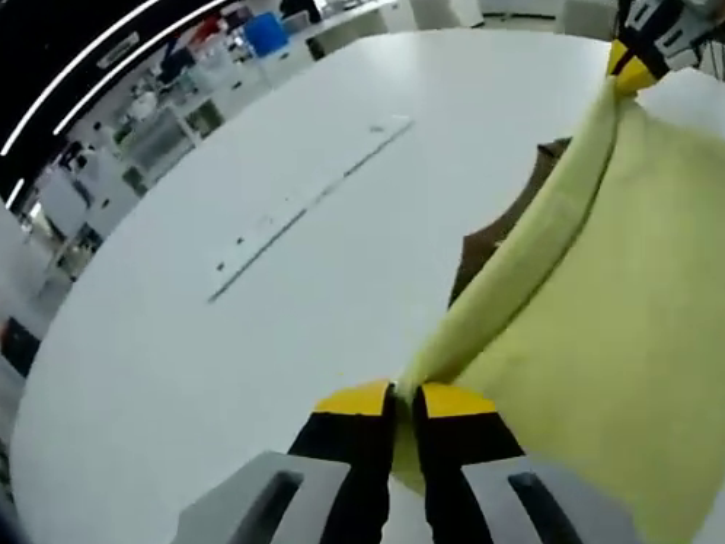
What's the as-the-crow-flies distance from the point at (192, 179) to the point at (601, 210)?
a: 0.382 m b: 0.960 m c: 1.522 m d: 0.605 m
d
depth from camera for the point at (192, 179)
a: 1.385 m b: 0.834 m c: 2.302 m d: 0.502 m
d
As seen in the photo, which lies farther from the camera: the point at (548, 368) or the point at (208, 328)?
a: the point at (208, 328) b: the point at (548, 368)
a
